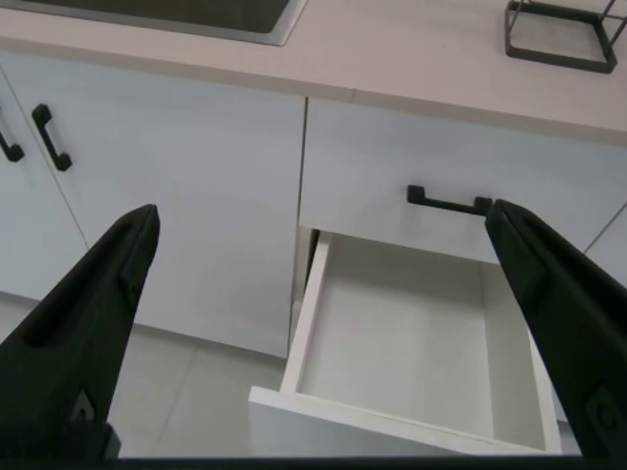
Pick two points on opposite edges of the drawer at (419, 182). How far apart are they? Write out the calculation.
Real span ≈ 37.3 cm
Edge pixels: (303, 164), (613, 214)
Span in the image = √((613 - 303)² + (214 - 164)²) = 314 px
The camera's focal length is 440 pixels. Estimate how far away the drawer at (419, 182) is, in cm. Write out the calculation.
Distance from the camera = focal length × real span / span in the image = 440 × 37.3 / 314 = 52.3 cm
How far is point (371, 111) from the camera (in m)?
0.474
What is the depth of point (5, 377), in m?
0.071
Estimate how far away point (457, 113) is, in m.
0.440
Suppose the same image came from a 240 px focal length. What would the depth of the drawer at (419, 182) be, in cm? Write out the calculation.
Distance from the camera = focal length × real span / span in the image = 240 × 37.3 / 314 = 28.5 cm
